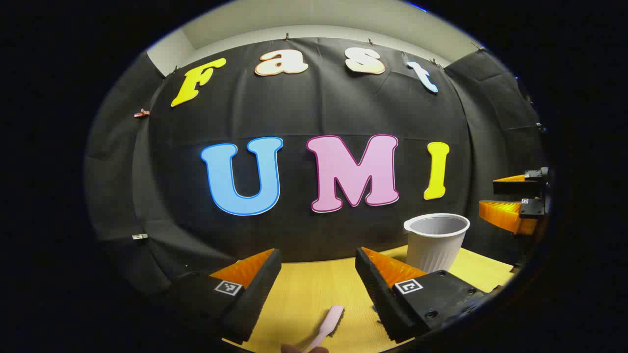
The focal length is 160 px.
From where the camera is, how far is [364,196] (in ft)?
1.77

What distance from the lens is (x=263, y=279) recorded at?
0.277ft

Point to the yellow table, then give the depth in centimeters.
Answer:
(304, 294), 40.1 centimeters

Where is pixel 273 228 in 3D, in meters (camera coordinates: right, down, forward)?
(-0.144, 0.205, 0.537)

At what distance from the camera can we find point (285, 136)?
0.50m

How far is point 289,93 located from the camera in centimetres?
49.4

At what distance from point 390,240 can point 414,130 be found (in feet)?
1.83

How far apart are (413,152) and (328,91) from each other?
433 millimetres

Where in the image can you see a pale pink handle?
[327, 322]

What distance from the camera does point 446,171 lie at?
0.55m

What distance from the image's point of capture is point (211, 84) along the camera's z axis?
0.47 metres

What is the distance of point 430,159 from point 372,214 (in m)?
0.39

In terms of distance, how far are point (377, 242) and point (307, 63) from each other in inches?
36.55

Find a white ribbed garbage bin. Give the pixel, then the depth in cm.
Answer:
(435, 242), 28.9 cm

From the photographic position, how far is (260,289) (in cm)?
7.6

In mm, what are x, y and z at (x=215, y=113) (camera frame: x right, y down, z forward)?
(-380, -295, 476)

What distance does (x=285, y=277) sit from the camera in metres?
0.51
